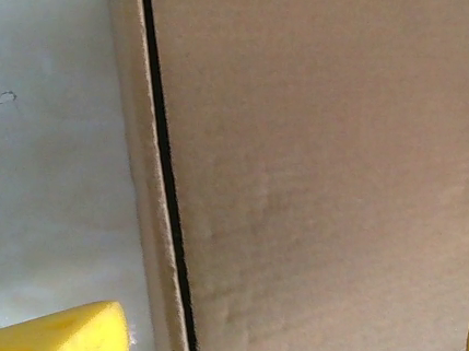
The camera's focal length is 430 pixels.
From the fingertips, the distance to the paper box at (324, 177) comes to 5.0 centimeters.
